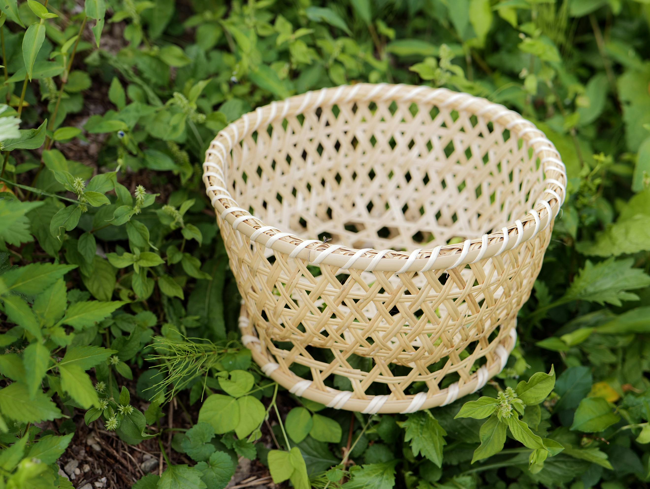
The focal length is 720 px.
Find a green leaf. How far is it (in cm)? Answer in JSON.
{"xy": [88, 313], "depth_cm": 38.4}
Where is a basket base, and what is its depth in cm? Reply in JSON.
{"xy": [374, 400], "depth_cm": 45.6}
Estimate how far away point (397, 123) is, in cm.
58.3
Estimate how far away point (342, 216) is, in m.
0.611
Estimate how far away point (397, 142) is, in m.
0.592
